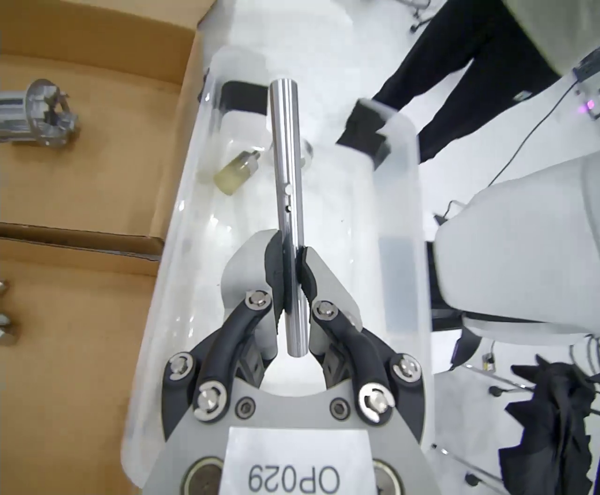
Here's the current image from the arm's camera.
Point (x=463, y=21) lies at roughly 19.0 in from the camera.
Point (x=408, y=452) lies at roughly 2.0 in from the camera.
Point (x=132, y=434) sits 4.1 in from the camera.
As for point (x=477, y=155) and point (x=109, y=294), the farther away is point (x=477, y=155).
